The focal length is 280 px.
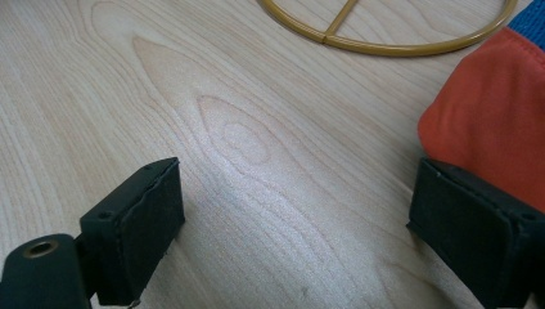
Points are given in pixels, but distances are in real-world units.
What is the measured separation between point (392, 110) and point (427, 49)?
0.042 m

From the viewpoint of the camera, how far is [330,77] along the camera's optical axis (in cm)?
13.2

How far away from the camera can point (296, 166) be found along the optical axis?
0.361ft

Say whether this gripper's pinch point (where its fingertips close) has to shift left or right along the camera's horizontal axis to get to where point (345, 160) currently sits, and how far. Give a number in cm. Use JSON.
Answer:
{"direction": "right", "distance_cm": 2.0}

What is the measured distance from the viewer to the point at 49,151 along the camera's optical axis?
0.374ft

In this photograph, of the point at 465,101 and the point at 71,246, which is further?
the point at 465,101

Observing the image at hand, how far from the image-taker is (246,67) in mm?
136

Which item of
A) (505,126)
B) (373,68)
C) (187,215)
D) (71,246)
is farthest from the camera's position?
(373,68)

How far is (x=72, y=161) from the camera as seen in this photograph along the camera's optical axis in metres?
0.112

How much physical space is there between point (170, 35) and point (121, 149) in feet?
0.229

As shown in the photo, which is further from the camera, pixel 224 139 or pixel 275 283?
pixel 224 139

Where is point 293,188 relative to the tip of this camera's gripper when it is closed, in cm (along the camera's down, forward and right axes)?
(0.6, -0.7, -0.1)

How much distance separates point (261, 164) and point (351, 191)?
0.117 feet

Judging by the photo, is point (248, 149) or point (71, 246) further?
point (248, 149)

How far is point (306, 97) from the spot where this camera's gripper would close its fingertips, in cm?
3.6

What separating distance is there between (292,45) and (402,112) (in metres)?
0.064

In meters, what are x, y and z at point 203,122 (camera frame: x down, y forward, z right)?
(-0.013, 0.120, -0.029)

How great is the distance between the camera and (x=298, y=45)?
143mm

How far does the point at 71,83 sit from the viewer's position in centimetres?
13.2

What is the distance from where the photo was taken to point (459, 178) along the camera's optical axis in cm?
7.0

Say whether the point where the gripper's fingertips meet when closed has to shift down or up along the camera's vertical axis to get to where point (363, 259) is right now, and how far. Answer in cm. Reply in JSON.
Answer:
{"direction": "down", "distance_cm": 2.9}

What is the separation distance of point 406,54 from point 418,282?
0.341 ft

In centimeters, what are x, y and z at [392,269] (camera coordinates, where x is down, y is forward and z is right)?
(3.8, 9.1, 4.0)

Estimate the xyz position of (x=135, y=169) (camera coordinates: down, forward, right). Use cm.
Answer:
(0.6, 11.0, -5.4)

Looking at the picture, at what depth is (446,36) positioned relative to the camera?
0.145m

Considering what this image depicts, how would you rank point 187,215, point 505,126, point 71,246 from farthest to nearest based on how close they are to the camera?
1. point 187,215
2. point 505,126
3. point 71,246

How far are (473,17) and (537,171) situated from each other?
11.4 centimetres
